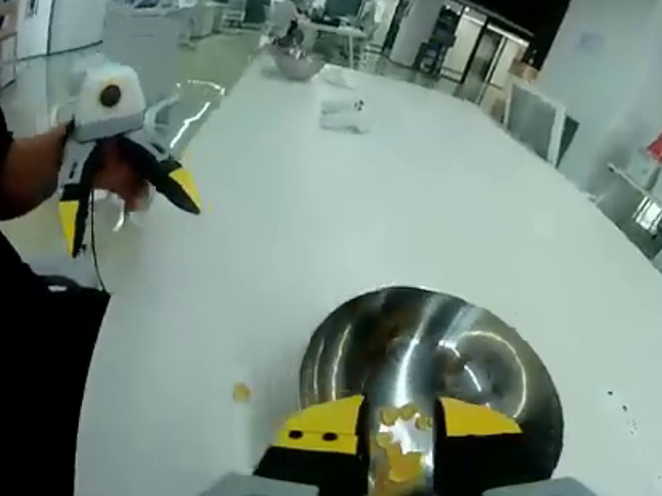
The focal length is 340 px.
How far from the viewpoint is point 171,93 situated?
4.162ft

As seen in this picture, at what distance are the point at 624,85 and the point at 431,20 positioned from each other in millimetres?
4435

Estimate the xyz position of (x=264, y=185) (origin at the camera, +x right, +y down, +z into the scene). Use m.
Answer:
(-0.109, -0.099, 0.533)

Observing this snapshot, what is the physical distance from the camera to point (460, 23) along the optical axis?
16.040 ft

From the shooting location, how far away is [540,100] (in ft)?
3.582

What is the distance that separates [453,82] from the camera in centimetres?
559.2

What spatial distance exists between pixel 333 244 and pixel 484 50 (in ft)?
21.328

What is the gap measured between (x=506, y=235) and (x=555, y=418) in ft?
1.475

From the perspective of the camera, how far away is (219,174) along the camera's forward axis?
53.3 centimetres

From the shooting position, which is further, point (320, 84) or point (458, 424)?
point (320, 84)

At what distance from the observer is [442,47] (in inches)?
206.83

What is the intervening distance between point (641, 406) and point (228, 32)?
7694 mm

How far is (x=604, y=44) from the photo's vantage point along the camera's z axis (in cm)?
179.3

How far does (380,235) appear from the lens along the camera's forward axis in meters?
0.489

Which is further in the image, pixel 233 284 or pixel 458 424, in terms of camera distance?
pixel 233 284

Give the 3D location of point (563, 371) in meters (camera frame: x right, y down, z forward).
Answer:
(0.284, 0.163, 0.334)

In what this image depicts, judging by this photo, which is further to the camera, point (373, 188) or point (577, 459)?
point (373, 188)
